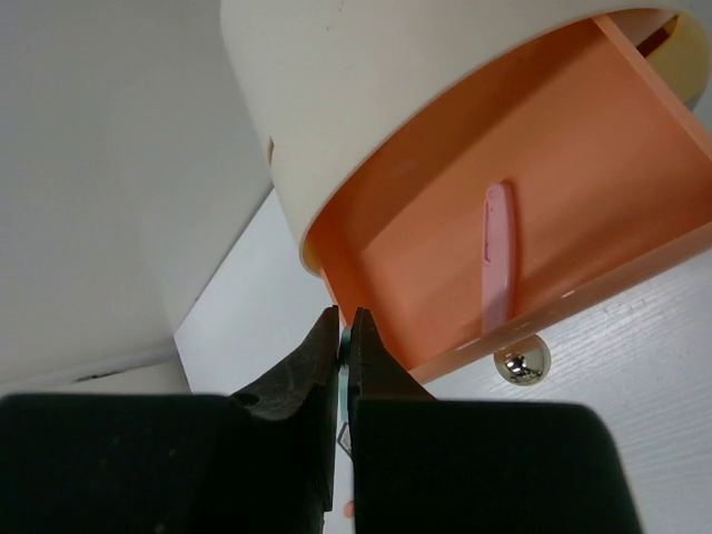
<question>How long would a straight line from the spot at column 372, row 56 to the spot at column 622, row 158 be?
(a) 4.2 inches
(b) 6.3 inches</question>
<answer>a</answer>
<question>How long would a straight line from the spot at column 626, row 45 to the spot at column 614, row 214 be?
(a) 2.4 inches
(b) 3.4 inches</question>
<answer>a</answer>
<question>How long would a straight line from the spot at column 691, row 423 to the spot at column 3, row 168 be?
(a) 7.2 inches
(b) 16.5 inches
(c) 24.9 inches
(d) 10.9 inches</question>
<answer>c</answer>
<question>What's the z-distance of the spot at column 622, row 158 from the camera?
(a) 6.6 inches
(b) 12.4 inches</question>
<answer>a</answer>
<question>what is distance of the spot at column 691, row 423 to the camera
(a) 12.3 inches
(b) 26.2 inches</question>
<answer>a</answer>
<question>please estimate depth for the spot at column 3, row 168
(a) 7.7 inches
(b) 1.7 inches
(c) 3.6 inches
(d) 16.5 inches</question>
<answer>d</answer>
<question>between the spot at column 626, row 45 and the spot at column 372, row 56 which is further from camera
(a) the spot at column 626, row 45
(b) the spot at column 372, row 56</question>
<answer>b</answer>
